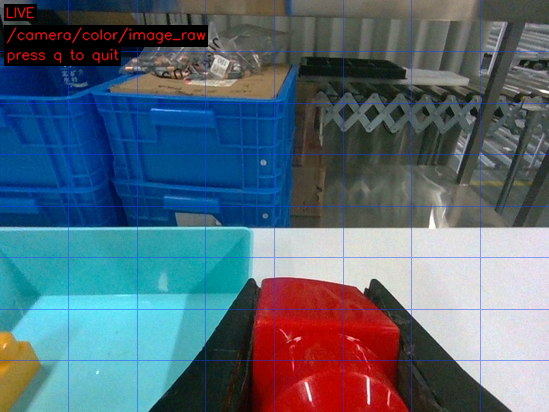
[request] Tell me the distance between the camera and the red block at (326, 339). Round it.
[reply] Its depth is about 0.07 m.
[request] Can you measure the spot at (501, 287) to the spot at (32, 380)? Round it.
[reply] It's about 0.59 m.
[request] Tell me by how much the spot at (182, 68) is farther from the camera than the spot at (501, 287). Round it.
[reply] About 0.24 m.
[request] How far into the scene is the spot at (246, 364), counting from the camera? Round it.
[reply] The depth is 0.07 m.
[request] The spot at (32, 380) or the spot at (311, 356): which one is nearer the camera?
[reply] The spot at (311, 356), it seems.
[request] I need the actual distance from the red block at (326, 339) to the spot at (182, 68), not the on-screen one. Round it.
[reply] roughly 0.77 m
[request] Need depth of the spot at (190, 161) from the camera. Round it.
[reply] 0.60 m, roughly.
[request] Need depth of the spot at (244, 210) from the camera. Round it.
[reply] Close to 0.64 m.
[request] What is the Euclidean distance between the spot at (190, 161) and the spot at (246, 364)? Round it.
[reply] It's about 0.57 m.
